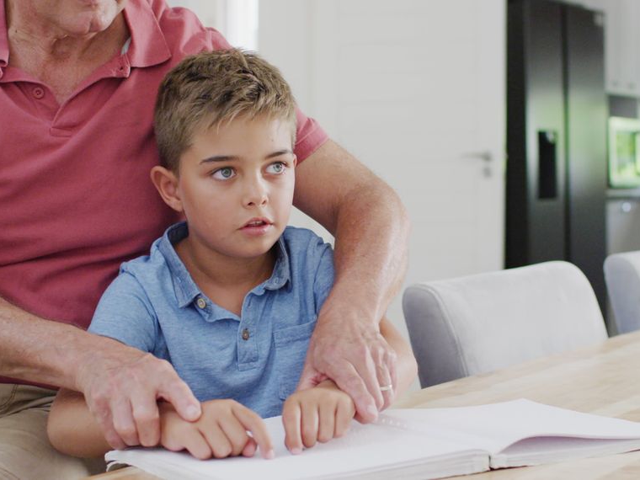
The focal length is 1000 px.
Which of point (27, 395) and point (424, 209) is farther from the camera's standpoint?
point (424, 209)

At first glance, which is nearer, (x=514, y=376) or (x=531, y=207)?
(x=514, y=376)

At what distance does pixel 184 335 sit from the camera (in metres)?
1.31

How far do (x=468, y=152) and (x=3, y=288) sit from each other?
9.81 ft

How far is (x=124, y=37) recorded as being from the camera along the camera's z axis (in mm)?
1515

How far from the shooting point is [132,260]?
1.37 metres

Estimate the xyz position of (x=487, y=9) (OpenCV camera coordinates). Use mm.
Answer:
(696, -959, 4153)

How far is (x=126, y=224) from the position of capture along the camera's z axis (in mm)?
1464

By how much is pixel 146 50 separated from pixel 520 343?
2.49 ft

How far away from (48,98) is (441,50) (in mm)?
2938

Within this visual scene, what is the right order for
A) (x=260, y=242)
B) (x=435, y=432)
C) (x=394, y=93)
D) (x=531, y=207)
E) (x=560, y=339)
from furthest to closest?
(x=531, y=207) → (x=394, y=93) → (x=560, y=339) → (x=260, y=242) → (x=435, y=432)

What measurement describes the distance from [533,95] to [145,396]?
4.26 metres

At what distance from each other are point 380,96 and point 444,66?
30cm

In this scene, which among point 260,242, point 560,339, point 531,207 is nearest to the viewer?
point 260,242

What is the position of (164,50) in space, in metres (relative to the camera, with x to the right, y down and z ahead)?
(-0.23, -0.29, 1.51)

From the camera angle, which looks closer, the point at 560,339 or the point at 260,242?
the point at 260,242

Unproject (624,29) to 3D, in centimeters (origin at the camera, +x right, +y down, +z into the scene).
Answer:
(191, -132, 624)

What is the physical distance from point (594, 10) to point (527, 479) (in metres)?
4.97

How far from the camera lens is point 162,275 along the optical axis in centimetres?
133

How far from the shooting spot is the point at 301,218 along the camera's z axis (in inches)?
156

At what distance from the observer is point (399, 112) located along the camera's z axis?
418 cm

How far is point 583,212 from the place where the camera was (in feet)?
17.6

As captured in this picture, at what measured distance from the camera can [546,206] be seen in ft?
16.9
